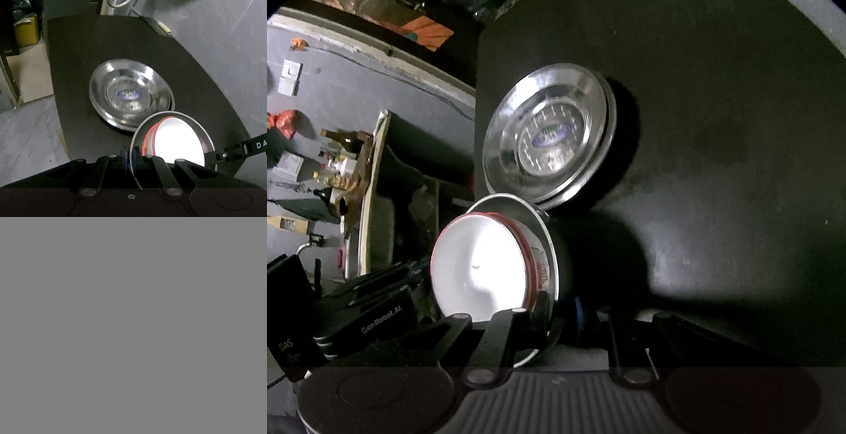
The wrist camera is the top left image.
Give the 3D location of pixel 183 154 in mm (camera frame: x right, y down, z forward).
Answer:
(61, 56, 168)

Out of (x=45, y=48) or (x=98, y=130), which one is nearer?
(x=98, y=130)

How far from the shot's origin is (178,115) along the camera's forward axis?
0.185 meters

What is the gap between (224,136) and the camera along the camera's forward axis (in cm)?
32.5

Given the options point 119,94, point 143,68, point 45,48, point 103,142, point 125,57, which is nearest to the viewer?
point 103,142

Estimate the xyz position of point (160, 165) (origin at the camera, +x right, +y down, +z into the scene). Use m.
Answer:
(0.018, 0.036, 0.088)

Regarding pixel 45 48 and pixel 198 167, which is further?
pixel 45 48

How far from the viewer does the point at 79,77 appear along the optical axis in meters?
0.295

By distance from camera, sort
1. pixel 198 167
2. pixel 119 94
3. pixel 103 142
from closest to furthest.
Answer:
pixel 198 167 < pixel 103 142 < pixel 119 94

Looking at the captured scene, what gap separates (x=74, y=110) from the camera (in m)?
0.250

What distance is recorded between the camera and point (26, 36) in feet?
3.777

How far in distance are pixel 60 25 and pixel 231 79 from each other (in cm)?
60.3

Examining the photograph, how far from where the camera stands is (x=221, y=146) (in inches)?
11.96

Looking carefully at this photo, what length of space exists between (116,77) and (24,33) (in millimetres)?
1577

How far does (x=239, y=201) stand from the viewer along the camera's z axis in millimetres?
41

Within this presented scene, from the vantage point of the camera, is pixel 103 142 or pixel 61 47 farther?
pixel 61 47

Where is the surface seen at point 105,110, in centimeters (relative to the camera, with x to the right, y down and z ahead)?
(-4.4, 0.3, 23.1)

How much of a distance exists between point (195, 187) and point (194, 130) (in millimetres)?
139

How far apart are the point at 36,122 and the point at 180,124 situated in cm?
105.8

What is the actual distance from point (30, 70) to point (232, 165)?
157.5 centimetres

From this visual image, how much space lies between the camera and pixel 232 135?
1.106 ft

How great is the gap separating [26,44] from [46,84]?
72.8cm

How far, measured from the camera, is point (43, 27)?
93.9cm
